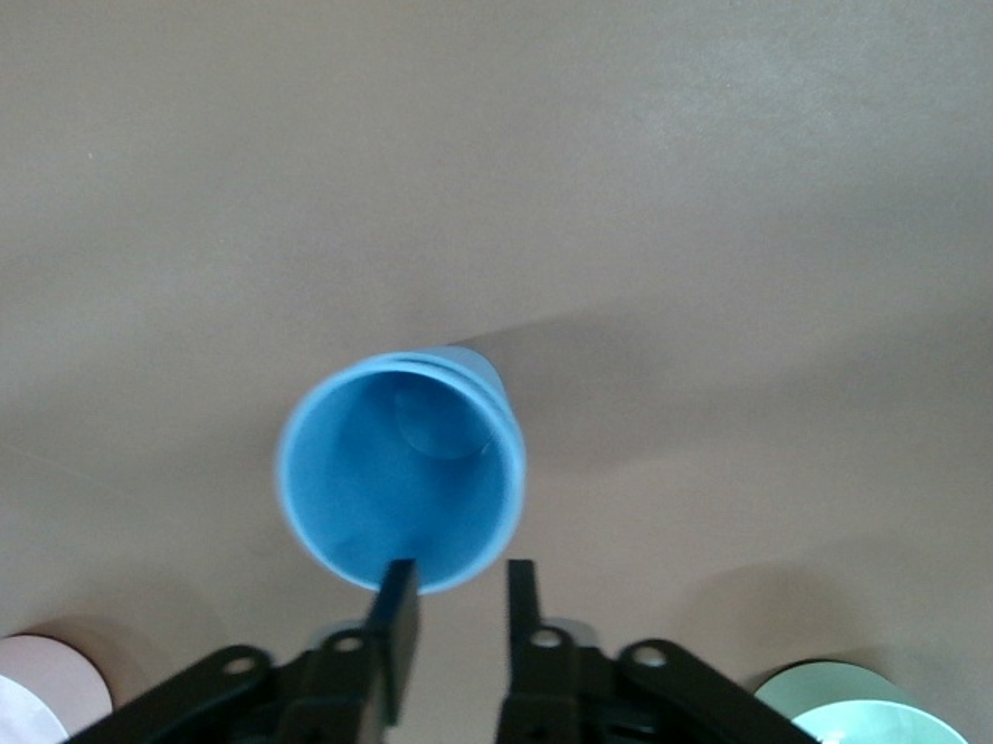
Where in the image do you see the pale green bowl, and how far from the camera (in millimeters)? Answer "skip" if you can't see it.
<847, 710>, 305 mm
